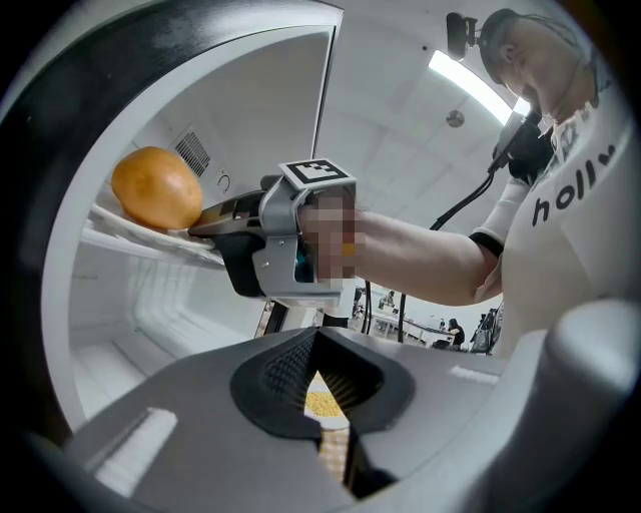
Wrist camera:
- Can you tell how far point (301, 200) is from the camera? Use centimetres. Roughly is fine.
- 12 cm
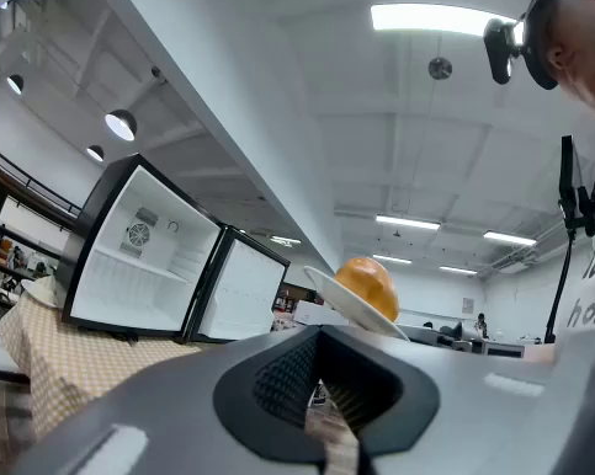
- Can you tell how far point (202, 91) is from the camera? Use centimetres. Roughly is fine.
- 121 cm
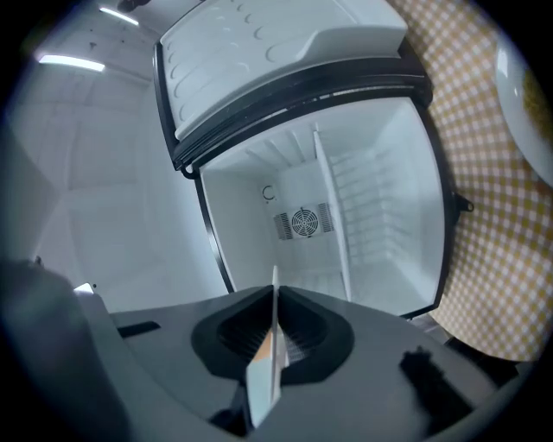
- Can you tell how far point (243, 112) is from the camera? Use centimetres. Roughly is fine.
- 15 cm
